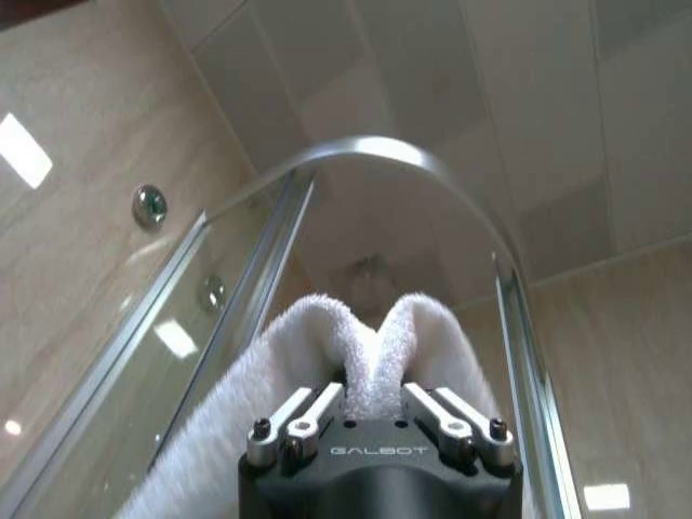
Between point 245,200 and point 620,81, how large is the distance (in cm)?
114.2

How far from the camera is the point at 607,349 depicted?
3.855ft

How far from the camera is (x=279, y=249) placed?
754mm

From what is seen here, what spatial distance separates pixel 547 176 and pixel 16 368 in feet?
4.896

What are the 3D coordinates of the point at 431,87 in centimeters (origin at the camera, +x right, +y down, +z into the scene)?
(26.5, -43.3, 114.9)

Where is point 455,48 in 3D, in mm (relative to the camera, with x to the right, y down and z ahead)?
(323, -499, 1082)

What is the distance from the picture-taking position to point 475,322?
1397 millimetres

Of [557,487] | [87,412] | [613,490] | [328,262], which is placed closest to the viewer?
[557,487]

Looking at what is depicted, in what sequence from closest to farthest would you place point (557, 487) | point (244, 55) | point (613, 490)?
point (557, 487) < point (613, 490) < point (244, 55)

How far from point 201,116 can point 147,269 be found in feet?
1.652

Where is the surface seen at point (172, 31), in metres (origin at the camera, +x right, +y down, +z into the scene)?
(-0.619, -0.602, 1.211)

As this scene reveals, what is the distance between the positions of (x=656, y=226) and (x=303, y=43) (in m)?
1.309

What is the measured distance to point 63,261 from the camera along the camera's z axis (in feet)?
2.596

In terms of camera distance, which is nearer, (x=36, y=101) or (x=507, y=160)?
(x=36, y=101)

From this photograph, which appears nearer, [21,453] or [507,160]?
[21,453]

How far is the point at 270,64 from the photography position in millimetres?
1212

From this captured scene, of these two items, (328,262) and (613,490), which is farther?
(328,262)

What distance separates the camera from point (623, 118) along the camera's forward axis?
1084mm

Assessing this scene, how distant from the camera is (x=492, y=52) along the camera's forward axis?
1069 mm

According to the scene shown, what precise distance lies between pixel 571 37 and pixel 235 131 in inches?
44.89

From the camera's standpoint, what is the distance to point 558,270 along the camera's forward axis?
1390 mm

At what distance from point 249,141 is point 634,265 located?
148.6 cm

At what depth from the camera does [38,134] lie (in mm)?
805
